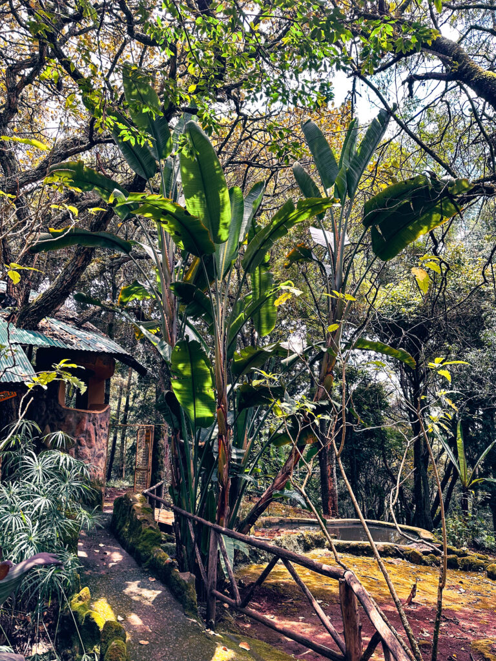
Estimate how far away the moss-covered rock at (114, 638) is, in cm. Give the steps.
Endpoints: (113, 620), (113, 660)
Real size ~ 34.3 cm
Size in the image = 660 - 620 = 40 px
Focal length ~ 430 px
Distance = focal length * real size / size in the image = 430 * 34.3 / 40 = 368.7 cm
